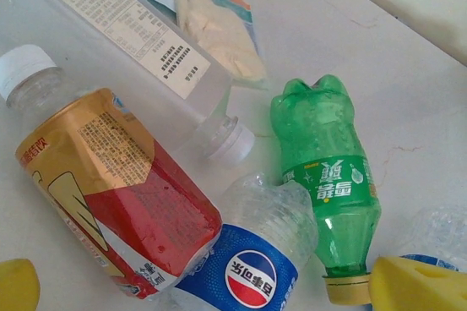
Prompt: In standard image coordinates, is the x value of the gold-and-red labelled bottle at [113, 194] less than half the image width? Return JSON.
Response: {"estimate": "yes"}

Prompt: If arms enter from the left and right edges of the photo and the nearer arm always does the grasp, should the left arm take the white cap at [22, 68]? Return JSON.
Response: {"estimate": "yes"}

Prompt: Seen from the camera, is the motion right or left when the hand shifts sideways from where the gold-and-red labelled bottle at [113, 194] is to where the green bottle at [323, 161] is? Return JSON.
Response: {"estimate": "right"}

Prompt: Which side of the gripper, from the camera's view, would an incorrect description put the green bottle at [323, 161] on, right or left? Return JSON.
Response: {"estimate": "left"}

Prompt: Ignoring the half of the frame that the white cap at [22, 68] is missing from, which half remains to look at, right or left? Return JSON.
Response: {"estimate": "left"}

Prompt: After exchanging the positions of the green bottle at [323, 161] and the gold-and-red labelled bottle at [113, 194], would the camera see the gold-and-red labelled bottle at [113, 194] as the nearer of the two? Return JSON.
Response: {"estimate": "no"}

